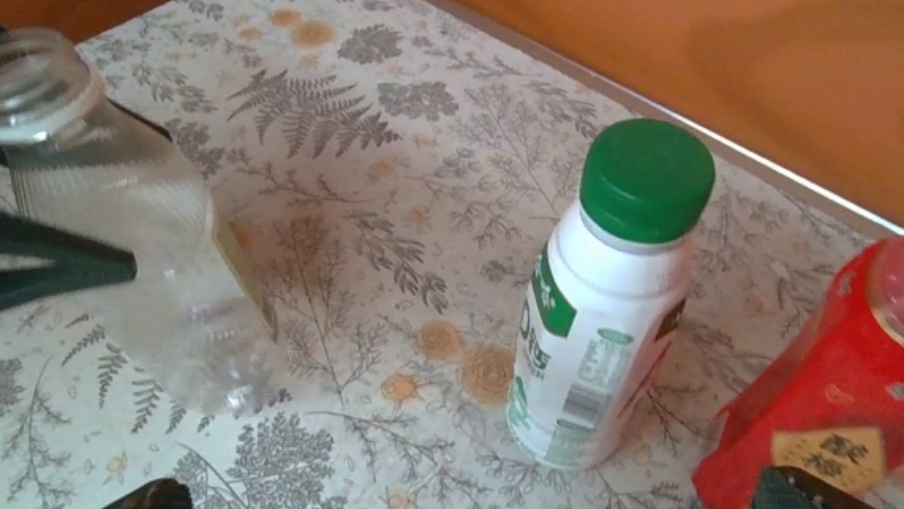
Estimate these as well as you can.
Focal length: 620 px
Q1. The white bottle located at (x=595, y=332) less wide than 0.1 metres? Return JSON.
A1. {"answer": true}

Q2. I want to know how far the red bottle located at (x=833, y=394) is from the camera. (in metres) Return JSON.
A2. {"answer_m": 0.209}

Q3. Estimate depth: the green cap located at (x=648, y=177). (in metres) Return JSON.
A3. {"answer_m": 0.184}

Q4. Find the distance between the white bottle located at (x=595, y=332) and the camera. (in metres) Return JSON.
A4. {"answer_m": 0.225}

